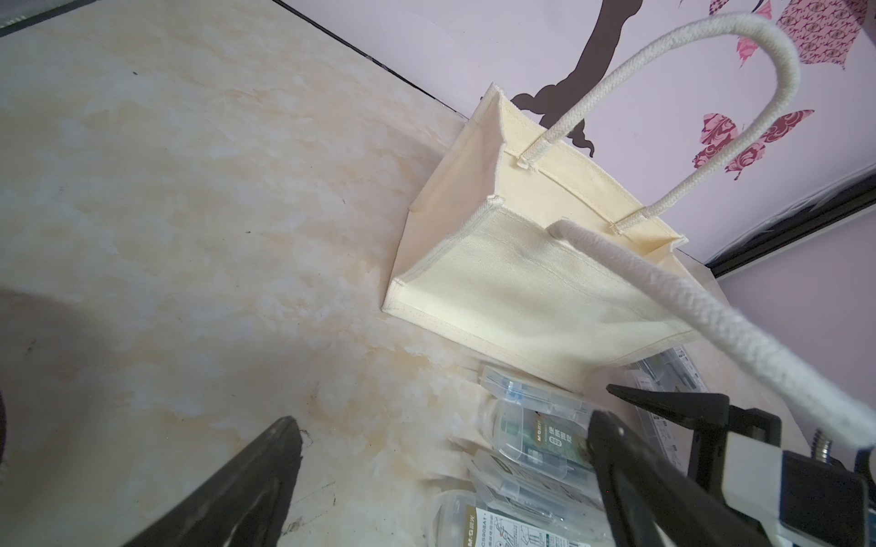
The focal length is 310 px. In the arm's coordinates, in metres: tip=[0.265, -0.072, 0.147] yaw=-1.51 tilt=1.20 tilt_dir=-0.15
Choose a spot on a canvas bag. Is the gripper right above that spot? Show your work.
Canvas bag: at (491, 283)
Where the gripper would land: (339, 480)
Gap right in the image ≈ 0.070 m
Gap up in the image ≈ 0.110 m
Image right, in the arm's axes = (cos(yaw), sin(yaw)) = (cos(-1.51), sin(-1.51)) = (0.061, -0.998)
Image up, in the arm's axes = (-sin(yaw), cos(yaw)) = (0.998, 0.061)
Move = gap right × image right + gap up × image up = 0.070 × (0.061, -0.998) + 0.110 × (0.998, 0.061) = (0.114, -0.063) m
Goal = tip + move = (0.265, -0.072) + (0.114, -0.063) = (0.379, -0.135) m
Distance to move = √(0.114² + (-0.063)²) = 0.130 m
Lined up (within 0.02 m)? 0.130 ≥ 0.02, so no
